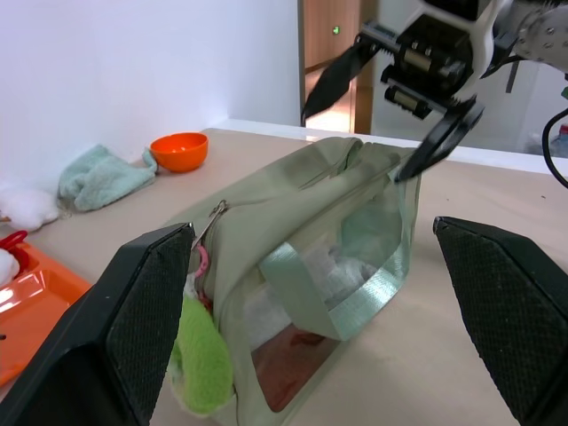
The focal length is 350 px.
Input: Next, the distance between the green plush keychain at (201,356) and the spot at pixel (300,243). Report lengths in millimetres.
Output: They're about 85 mm apart.
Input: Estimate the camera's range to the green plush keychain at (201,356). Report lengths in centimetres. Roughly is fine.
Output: 16 cm, roughly.
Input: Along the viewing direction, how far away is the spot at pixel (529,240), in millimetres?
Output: Estimated at 74 mm.
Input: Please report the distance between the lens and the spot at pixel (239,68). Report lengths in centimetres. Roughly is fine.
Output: It's about 91 cm away.
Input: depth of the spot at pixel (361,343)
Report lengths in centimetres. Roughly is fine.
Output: Approximately 31 cm.
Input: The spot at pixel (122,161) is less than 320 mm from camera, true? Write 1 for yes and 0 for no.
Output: 0
